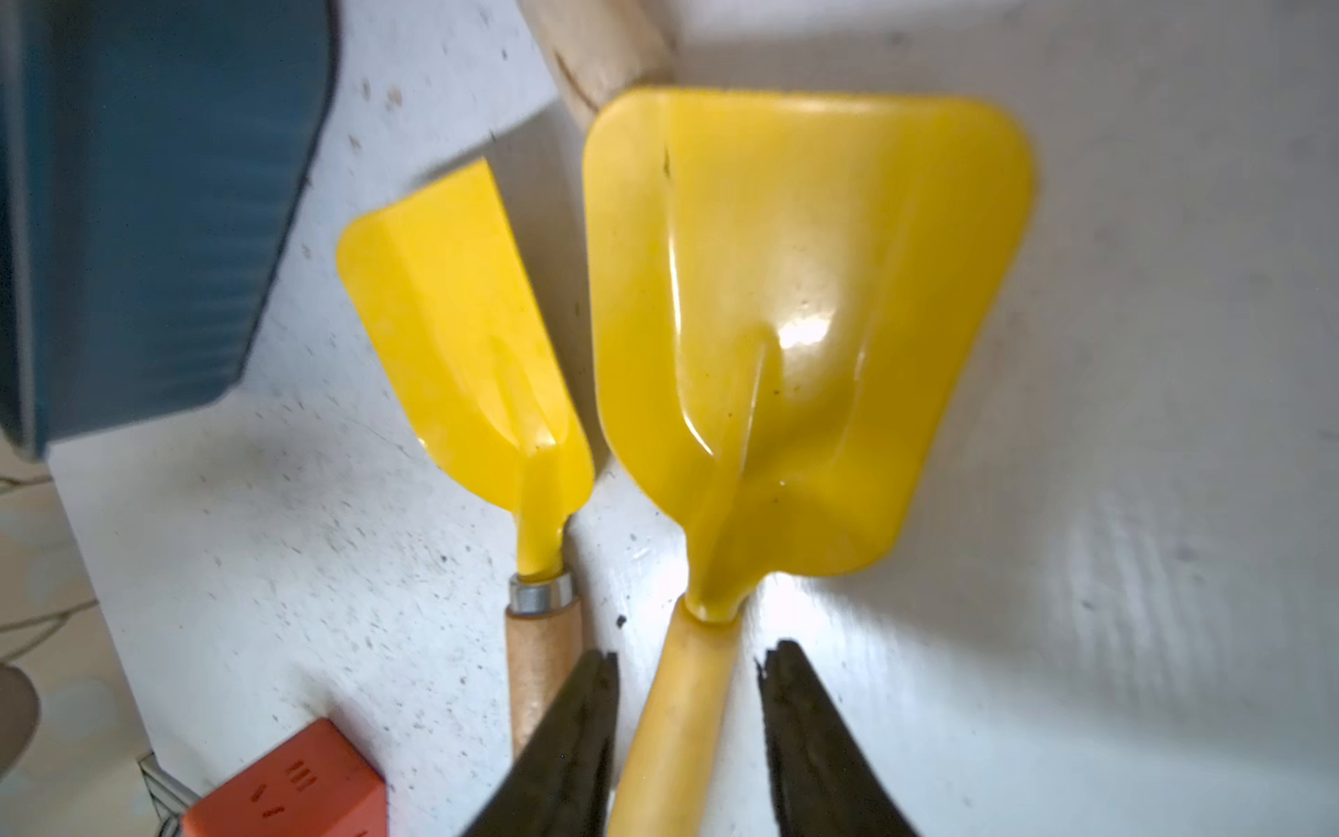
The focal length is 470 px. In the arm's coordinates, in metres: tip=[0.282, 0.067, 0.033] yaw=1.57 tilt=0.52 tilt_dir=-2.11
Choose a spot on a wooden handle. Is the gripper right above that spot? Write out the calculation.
Wooden handle: at (545, 660)
Where the gripper would land: (712, 629)
Gap right in the picture ~ -0.049 m
Gap up in the picture ~ -0.022 m
Picture right, in the arm's axes = (cos(yaw), sin(yaw)) = (cos(1.57), sin(1.57)) = (0.001, 1.000)
Picture up, in the arm's axes = (-sin(yaw), cos(yaw)) = (-1.000, 0.001)
Move = gap right * picture right + gap up * picture up = -0.049 * (0.001, 1.000) + (-0.022) * (-1.000, 0.001) = (0.022, -0.049) m
New position = tip + move = (0.282, 0.067) + (0.022, -0.049) = (0.304, 0.018) m
Distance to move = sqrt(0.022**2 + (-0.049)**2) = 0.054 m
Lined up (within 0.02 m)? 0.054 >= 0.02, so no
